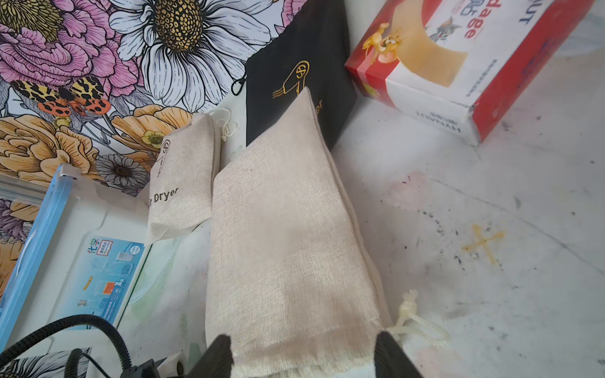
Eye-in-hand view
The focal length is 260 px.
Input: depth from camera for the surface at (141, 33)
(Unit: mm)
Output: 461 mm
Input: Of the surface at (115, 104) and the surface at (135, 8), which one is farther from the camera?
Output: The surface at (115, 104)
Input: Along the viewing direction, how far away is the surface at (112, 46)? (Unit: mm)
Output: 468 mm
